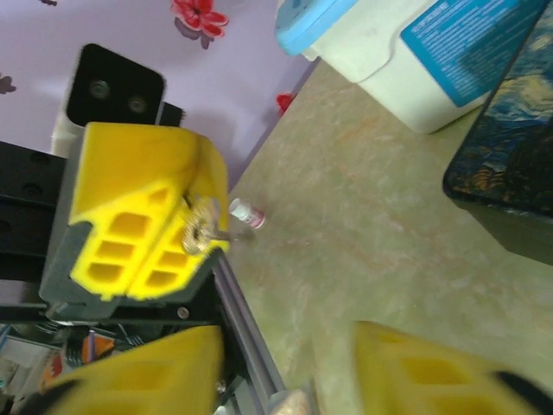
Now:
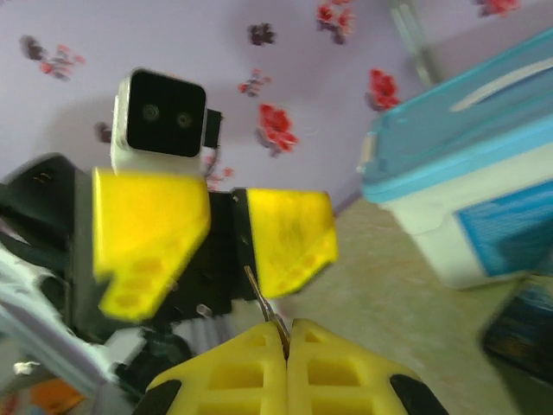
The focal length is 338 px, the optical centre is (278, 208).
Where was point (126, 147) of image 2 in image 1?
moved
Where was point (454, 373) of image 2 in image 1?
[435, 225]
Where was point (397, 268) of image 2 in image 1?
[364, 130]
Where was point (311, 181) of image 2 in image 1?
[259, 64]
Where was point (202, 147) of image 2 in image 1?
moved
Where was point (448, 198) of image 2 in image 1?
[385, 16]
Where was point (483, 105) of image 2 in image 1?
out of view
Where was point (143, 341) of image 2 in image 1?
hidden
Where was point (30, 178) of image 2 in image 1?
moved
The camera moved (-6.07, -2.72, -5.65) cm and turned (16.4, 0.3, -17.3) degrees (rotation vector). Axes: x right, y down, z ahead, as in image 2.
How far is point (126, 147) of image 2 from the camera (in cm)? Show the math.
Same point in image 1: it moved, so can't triangulate
Depth ≈ 16.7 cm
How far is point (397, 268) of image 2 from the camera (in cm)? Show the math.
Same point in image 1: (364, 130)
Lens distortion: small
With the camera's turn undone = (364, 130) rotated by (-16.4, -0.3, 17.3) degrees = (366, 255)
Disparity in x = 366 − 397 = -31 px
Pixels from centre = 366 − 278 = 88 px
Depth = (focal length × move right − pixels from centre × move ahead) / disparity = (338 × (-6.07) − 88 × (-5.65)) / (-31) = (-2051.66 − (-497.2)) / (-31) = -1554.46 / (-31) = 50.1 cm
